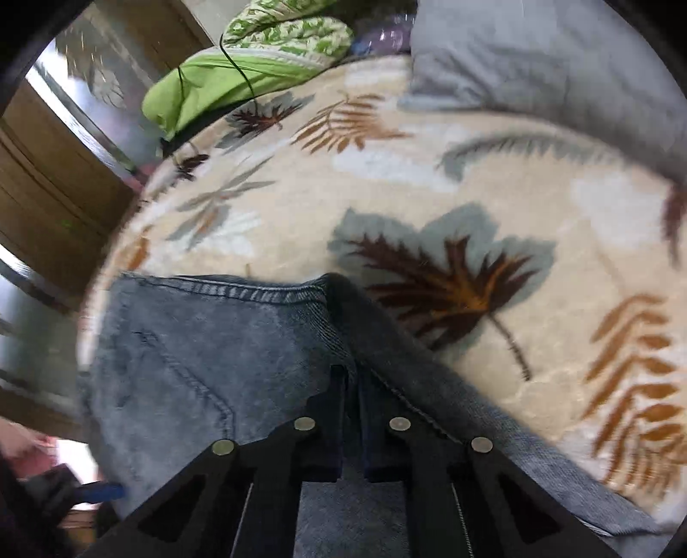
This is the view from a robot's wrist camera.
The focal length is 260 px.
The bed at pixel (494, 180) is less than 27 cm from camera, true? Yes
Need depth of the pants at pixel (223, 352) from the camera. In cm, please. About 14.2 cm
Camera-to-point at (344, 287) range? In cm, please. About 13.0 cm
depth of the point at (352, 325)
In cm, please. About 12.4 cm
Please report the distance between the lens and the point at (490, 291). In cm, please. About 13.5 cm
